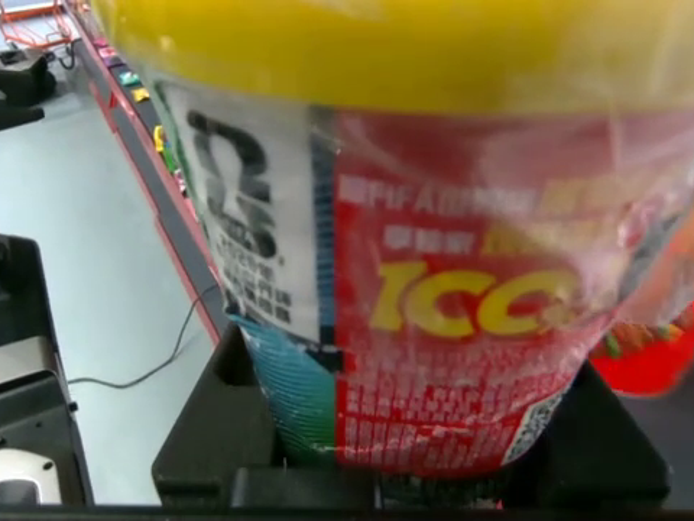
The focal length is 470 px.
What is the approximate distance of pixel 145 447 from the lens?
122.7 centimetres

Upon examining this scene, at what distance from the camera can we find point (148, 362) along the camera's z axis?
1.408m

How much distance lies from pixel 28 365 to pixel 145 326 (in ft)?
3.642

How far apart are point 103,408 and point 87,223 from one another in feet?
2.917

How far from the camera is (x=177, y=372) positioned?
137.9 centimetres

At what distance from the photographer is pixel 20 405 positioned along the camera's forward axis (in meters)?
0.438

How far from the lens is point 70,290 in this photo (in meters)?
1.637

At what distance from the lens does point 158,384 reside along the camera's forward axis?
1356 millimetres

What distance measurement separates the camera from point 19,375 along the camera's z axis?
0.443 m

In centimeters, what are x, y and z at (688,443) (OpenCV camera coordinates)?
(19.3, 10.3, 26.4)

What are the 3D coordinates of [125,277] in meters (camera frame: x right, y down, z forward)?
(-0.787, 0.058, 1.665)

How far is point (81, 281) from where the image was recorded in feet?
5.453

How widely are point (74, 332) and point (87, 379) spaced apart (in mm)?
205
